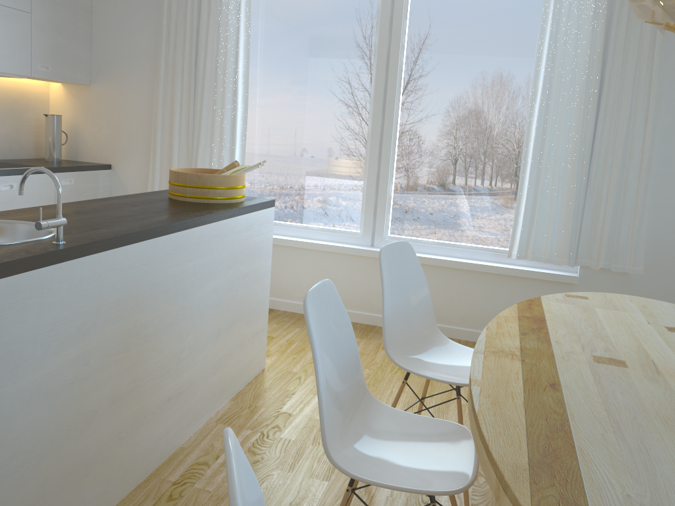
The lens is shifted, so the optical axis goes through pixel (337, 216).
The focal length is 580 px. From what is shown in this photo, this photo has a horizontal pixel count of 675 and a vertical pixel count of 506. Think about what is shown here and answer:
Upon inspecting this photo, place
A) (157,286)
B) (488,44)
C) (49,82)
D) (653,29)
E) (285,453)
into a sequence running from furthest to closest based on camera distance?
1. (49,82)
2. (488,44)
3. (653,29)
4. (285,453)
5. (157,286)

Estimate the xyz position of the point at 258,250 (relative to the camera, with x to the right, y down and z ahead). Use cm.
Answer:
(-40, 17, 298)

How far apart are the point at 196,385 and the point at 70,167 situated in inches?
93.3

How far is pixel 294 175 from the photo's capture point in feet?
14.0

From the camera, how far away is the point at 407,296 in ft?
8.02

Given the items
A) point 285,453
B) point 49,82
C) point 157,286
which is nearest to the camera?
point 157,286

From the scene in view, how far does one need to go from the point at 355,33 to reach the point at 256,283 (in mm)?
1980

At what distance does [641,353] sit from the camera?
1.79 m

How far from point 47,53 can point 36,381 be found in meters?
3.21

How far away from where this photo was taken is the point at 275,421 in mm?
2665

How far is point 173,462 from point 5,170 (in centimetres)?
230

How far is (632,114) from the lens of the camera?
347cm

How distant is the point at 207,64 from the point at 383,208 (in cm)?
161

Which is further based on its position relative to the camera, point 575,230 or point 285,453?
point 575,230

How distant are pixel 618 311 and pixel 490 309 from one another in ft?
5.48

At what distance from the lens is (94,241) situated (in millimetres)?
1753

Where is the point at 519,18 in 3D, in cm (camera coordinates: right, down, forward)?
(116, -127, 372)

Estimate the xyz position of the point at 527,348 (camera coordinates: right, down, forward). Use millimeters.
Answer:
(572, 399, 1754)

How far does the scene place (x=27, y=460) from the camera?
159 centimetres

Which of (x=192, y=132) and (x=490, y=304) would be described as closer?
(x=490, y=304)

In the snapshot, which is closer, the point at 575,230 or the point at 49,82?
the point at 575,230

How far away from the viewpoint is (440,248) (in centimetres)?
400

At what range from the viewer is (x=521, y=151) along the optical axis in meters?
3.82
